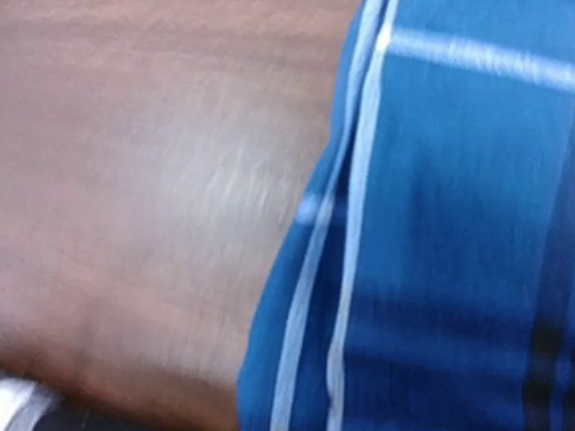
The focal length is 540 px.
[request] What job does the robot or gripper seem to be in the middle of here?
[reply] Possibly handling or folding cloth
[request] Distance of the blue cloth @ 564,255 from the lens? Reply in plain English.
[reply] 0.077 meters from the camera.
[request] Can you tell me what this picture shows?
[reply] A slightly blurry close-up of blue fabric with pale and dark stripes lying on a brown, wood-look surface that reflects some light.
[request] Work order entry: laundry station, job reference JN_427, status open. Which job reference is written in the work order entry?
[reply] The job reference is JN_427.
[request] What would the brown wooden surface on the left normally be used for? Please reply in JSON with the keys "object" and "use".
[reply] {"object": "brown wooden surface", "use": "putting things on, like a tabletop"}
